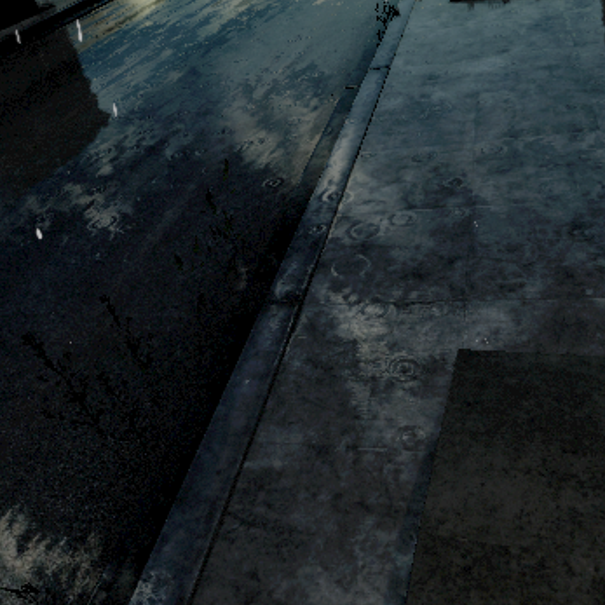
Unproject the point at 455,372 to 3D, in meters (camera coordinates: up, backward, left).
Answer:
(-0.46, -3.47, -0.99)

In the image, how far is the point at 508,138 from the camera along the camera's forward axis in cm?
601

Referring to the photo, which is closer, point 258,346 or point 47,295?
point 258,346

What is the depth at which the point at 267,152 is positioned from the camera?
7764 millimetres

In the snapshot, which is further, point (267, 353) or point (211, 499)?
point (267, 353)

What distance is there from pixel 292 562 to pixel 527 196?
3.85 meters

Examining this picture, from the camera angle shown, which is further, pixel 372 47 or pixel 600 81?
pixel 372 47

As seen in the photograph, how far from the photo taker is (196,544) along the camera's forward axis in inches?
114

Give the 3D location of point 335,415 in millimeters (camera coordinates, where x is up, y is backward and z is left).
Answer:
(-727, -3451, -217)

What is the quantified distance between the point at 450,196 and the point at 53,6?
66.0 ft

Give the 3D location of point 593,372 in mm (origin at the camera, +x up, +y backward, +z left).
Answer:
(-429, -3234, -1770)

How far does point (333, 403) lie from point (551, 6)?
348 inches

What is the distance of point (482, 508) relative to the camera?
8.23 feet

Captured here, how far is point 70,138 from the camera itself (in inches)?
391

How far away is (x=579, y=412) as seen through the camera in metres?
2.96

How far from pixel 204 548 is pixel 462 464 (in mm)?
1440

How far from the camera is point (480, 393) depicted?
3247 millimetres

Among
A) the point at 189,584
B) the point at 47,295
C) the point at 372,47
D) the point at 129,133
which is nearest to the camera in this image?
the point at 189,584

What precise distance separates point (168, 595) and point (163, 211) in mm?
5056

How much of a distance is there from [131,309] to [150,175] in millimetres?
3115

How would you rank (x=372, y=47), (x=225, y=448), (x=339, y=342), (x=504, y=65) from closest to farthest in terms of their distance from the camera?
1. (x=225, y=448)
2. (x=339, y=342)
3. (x=504, y=65)
4. (x=372, y=47)

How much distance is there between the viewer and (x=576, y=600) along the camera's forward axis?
6.75ft

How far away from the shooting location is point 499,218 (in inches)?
190
